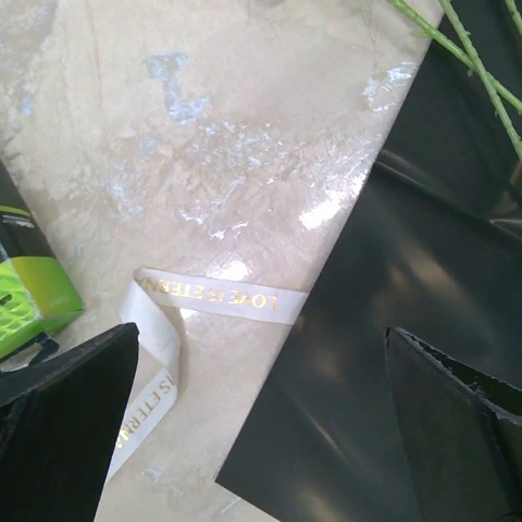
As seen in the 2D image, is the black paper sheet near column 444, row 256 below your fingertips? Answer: no
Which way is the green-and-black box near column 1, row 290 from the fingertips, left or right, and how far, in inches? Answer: left: 6.7 inches
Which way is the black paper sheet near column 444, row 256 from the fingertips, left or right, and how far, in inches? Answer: right: 4.8 inches
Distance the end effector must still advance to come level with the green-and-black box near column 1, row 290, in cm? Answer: 8.5 centimeters
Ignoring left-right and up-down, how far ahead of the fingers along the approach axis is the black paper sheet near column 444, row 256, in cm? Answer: 12.1 centimeters
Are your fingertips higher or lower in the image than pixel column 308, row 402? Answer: higher
